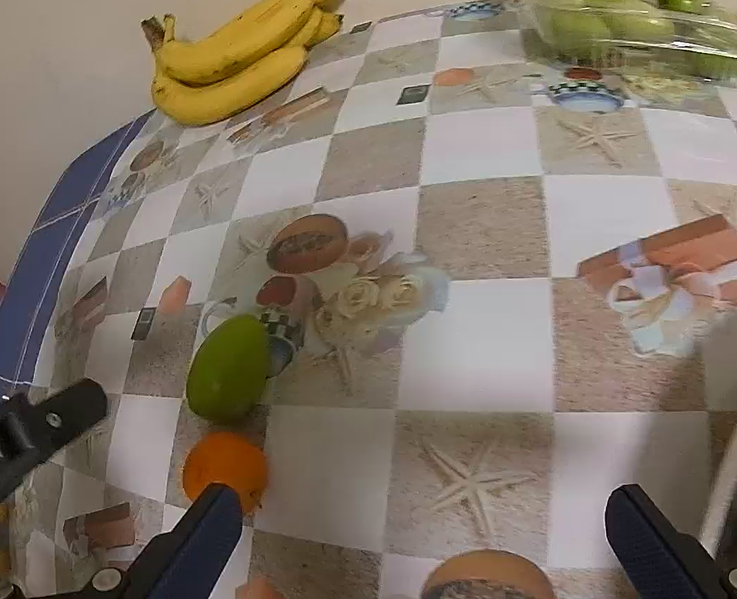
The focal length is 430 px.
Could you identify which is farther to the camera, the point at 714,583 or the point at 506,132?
the point at 506,132

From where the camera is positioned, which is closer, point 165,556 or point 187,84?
point 165,556

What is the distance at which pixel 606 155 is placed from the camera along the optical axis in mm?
203

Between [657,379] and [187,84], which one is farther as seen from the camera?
[187,84]

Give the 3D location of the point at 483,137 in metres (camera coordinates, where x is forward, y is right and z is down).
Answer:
(0.238, 0.065, -0.098)

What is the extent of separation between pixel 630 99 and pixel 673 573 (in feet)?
0.872

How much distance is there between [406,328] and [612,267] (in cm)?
10.0

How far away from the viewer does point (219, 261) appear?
0.275 m

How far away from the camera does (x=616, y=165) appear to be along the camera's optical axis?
198 mm

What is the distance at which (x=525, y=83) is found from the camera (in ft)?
0.827

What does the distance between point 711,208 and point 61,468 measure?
18.32 inches

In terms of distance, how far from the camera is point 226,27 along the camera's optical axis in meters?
0.354

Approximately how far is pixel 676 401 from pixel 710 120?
0.618 feet

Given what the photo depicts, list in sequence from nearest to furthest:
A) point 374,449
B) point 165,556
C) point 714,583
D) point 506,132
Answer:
point 714,583 → point 165,556 → point 374,449 → point 506,132

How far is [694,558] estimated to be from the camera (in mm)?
55

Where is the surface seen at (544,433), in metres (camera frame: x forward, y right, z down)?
(0.154, 0.069, 0.052)

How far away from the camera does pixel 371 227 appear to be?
0.236 metres

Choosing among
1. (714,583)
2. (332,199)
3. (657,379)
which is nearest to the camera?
(714,583)

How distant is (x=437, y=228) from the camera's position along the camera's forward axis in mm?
219

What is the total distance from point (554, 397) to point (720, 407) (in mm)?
74

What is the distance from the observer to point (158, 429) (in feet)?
0.765

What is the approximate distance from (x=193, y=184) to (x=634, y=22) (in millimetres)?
351

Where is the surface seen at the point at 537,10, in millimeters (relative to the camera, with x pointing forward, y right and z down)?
(235, 106, -207)
